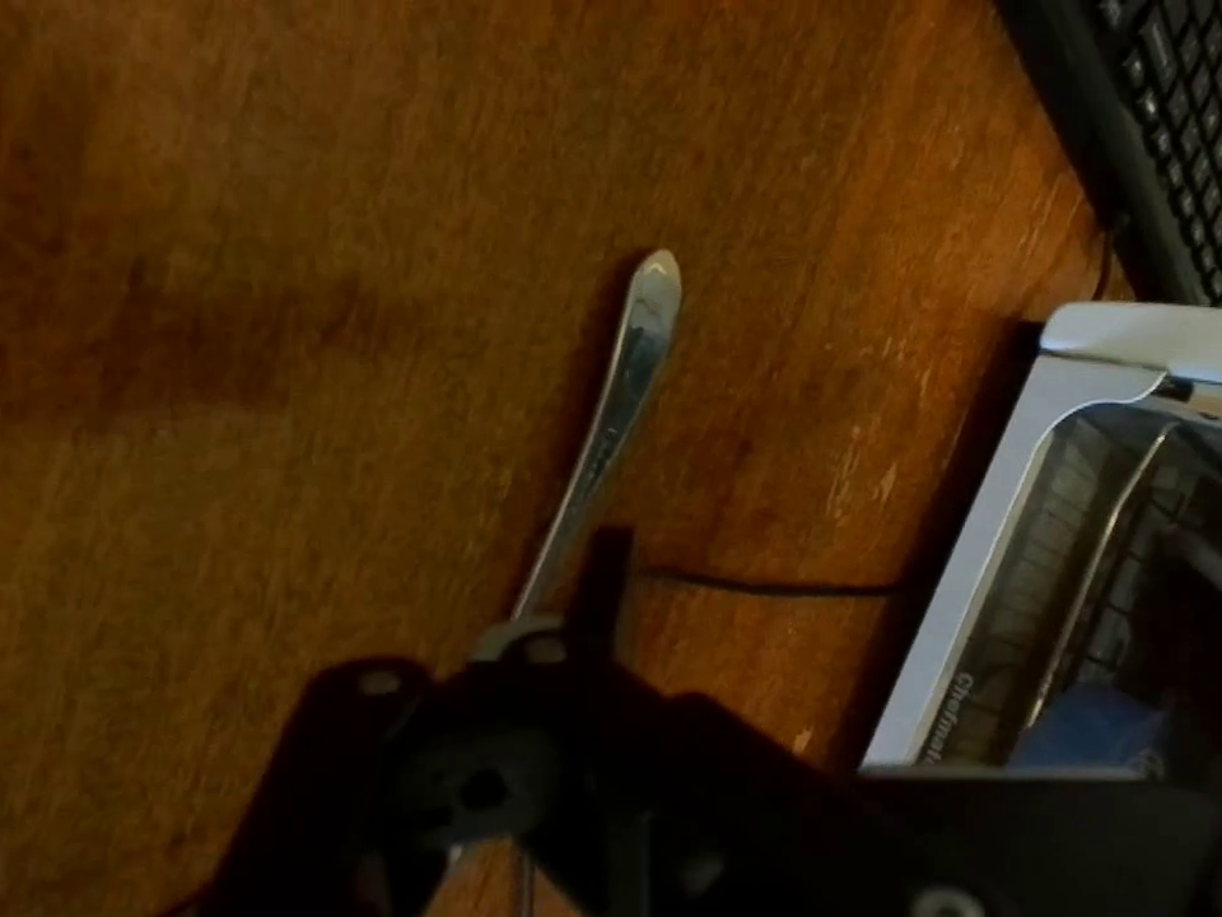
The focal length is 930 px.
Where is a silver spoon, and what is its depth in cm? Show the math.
Position in the image: (657, 282)
Endpoints: (562, 559), (670, 255)
Span in pixels = √((670 - 562)² + (559 - 255)²) = 323 px
True span ≈ 9.1 cm
Depth = focal length · true span / span in pixels = 930 · 9.1 / 323 = 26.2 cm
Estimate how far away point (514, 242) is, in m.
0.235
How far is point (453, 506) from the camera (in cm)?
24.3
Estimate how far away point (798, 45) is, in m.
0.276
